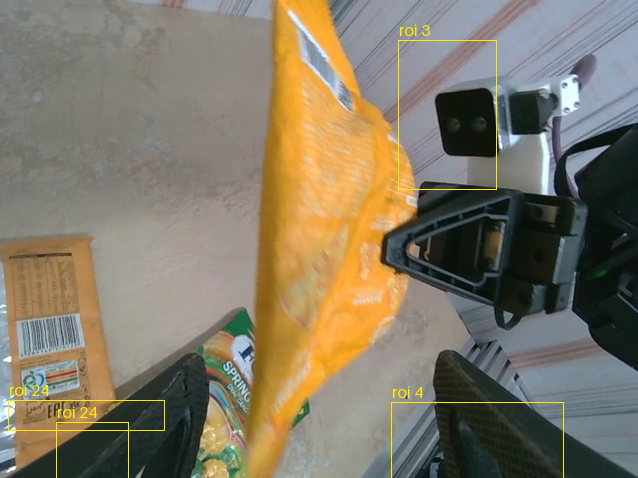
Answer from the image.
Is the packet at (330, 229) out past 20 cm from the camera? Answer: no
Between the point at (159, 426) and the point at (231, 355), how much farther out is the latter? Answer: 32.3 cm
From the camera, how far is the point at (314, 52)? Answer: 12.8 cm
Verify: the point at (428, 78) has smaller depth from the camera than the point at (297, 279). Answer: no
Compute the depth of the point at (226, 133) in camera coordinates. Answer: 55.3 cm
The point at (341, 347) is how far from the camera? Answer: 17.6 cm
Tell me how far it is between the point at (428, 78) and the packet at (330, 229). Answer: 65.1 cm
